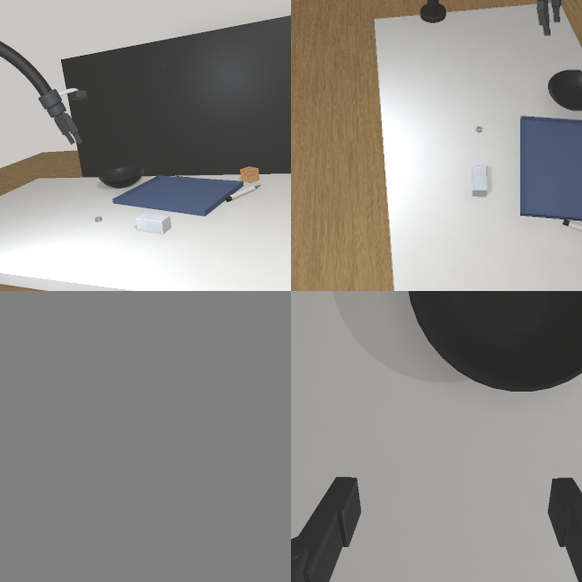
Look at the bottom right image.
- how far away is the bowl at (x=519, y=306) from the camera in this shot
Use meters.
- 0.300 m
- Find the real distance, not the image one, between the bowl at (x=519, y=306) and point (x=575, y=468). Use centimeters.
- 14.2 cm
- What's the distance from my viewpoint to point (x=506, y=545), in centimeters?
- 32.7 cm
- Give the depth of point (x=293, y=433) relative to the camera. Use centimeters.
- 30.6 cm
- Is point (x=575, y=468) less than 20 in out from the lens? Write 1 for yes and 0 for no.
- 1
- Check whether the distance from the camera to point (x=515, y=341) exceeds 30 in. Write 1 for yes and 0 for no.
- 0
